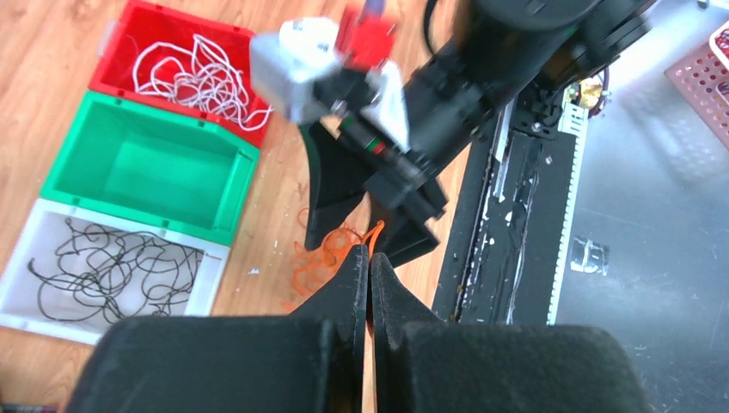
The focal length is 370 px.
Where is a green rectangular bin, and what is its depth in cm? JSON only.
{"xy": [153, 167], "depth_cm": 45.6}
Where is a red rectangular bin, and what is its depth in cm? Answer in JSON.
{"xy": [153, 23], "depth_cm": 42.7}
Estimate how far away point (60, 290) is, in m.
0.406
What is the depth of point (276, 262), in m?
0.457
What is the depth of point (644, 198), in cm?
54.5
